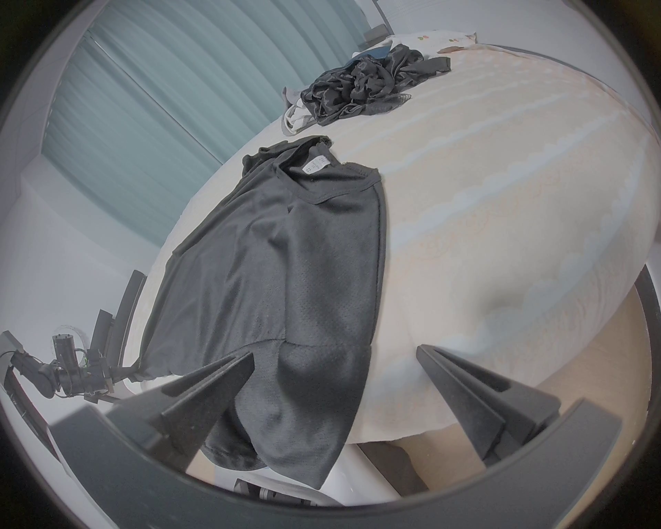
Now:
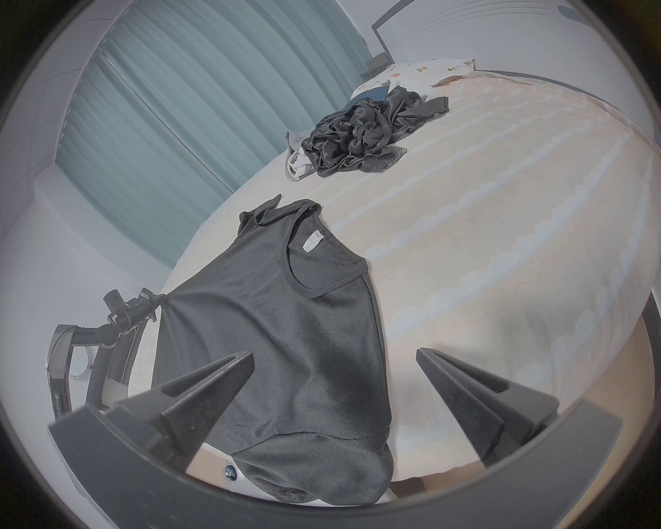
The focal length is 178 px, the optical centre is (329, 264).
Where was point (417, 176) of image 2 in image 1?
[424, 113]
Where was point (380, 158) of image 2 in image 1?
[384, 102]
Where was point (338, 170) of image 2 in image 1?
[339, 118]
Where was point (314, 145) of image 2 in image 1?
[314, 94]
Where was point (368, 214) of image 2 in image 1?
[376, 143]
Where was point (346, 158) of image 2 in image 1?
[348, 105]
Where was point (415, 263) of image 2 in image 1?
[433, 171]
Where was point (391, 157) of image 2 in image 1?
[396, 101]
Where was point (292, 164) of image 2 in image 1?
[289, 118]
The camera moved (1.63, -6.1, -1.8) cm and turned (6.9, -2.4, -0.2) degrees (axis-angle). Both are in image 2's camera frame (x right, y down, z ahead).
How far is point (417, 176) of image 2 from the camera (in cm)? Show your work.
Same point in image 1: (424, 113)
Lens distortion: too large to triangulate
Depth ≈ 21.1 cm
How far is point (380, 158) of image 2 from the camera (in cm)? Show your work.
Same point in image 1: (384, 102)
Lens distortion: too large to triangulate
Depth ≈ 27.0 cm
